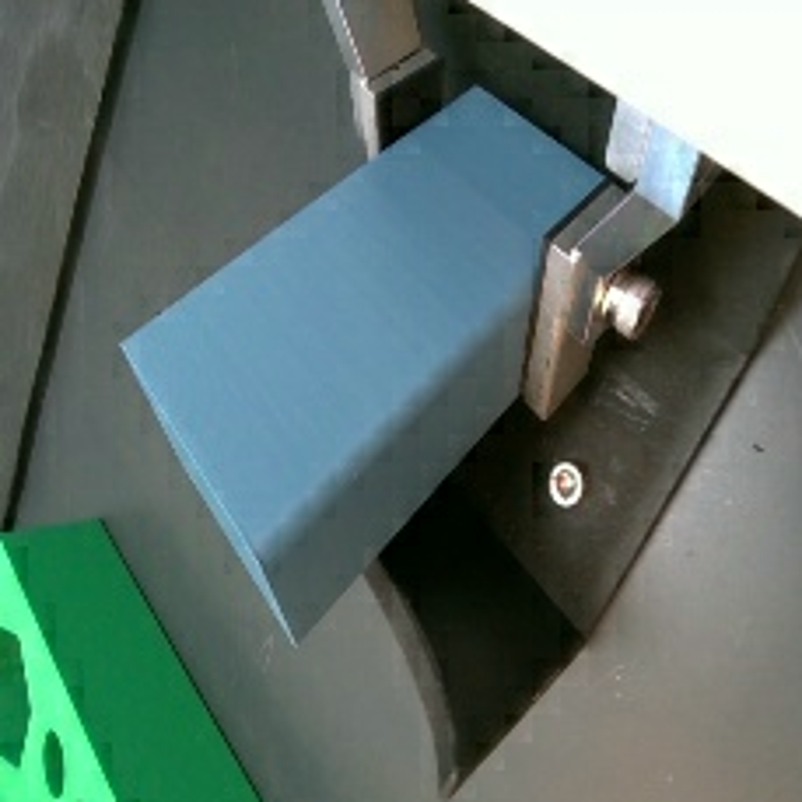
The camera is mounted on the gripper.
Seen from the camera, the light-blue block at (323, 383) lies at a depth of 4.3 inches.
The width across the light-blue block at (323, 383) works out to 3.3 inches.
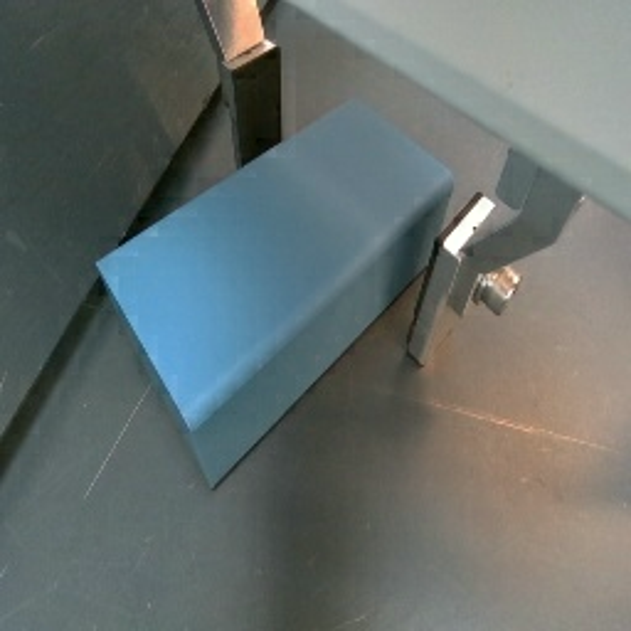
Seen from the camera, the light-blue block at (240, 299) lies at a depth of 3.9 inches.
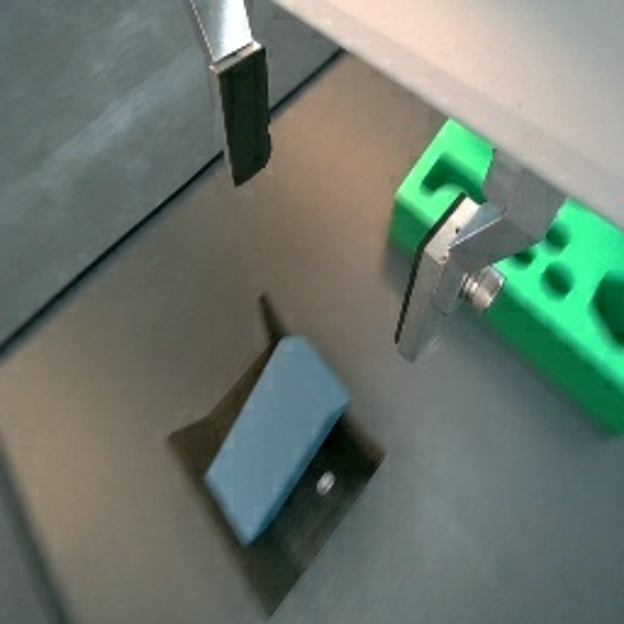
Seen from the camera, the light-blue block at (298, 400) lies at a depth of 9.5 inches.
